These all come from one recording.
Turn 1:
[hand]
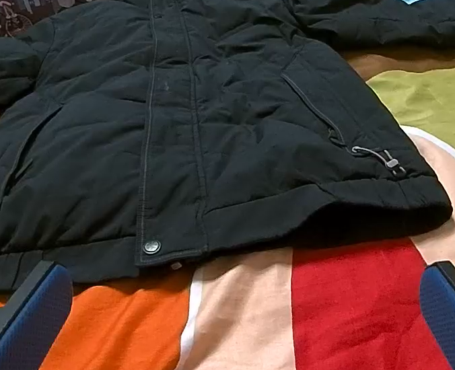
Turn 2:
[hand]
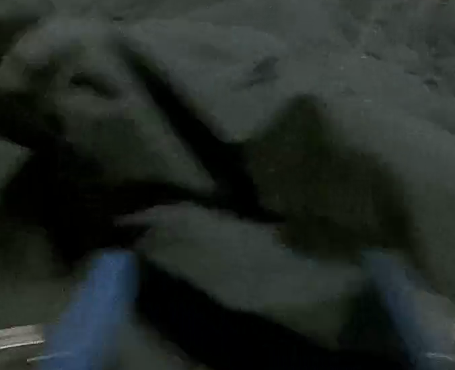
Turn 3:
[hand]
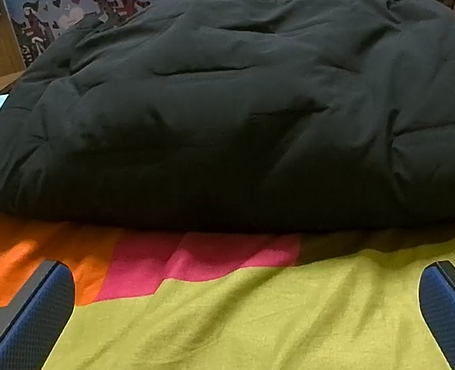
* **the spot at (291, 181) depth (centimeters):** 27.9
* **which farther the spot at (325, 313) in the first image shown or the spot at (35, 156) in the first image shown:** spot at (35, 156) in the first image shown
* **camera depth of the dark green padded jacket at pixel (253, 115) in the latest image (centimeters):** 27.9
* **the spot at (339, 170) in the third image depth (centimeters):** 26.5
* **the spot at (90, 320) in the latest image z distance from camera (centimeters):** 27.9
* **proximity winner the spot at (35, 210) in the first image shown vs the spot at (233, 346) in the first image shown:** spot at (233, 346) in the first image shown
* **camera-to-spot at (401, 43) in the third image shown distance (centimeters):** 30.1
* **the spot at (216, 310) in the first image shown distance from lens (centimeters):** 28.0
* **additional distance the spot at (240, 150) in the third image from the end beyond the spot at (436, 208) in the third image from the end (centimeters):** 7.2
